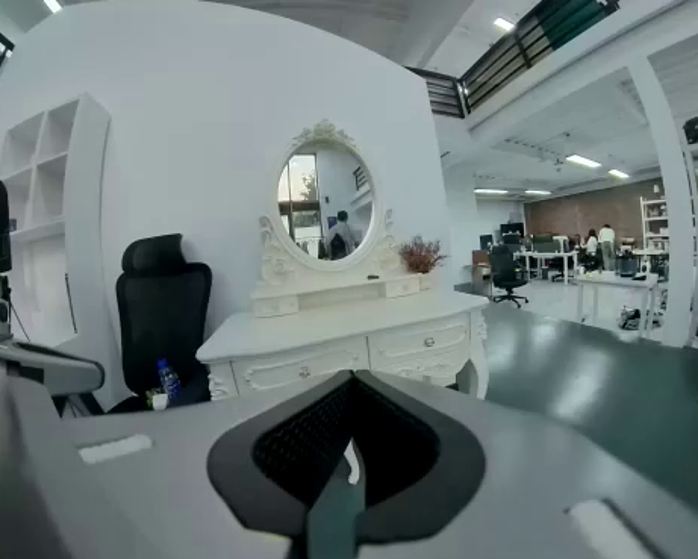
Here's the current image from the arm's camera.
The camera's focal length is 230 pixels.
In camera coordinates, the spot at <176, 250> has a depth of 84.3cm.
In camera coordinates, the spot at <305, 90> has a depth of 92.2cm.
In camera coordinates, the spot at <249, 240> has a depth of 95.9cm.
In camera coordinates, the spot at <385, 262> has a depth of 110.4cm.
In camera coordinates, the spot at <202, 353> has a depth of 56.6cm.
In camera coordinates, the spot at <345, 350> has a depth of 68.0cm.
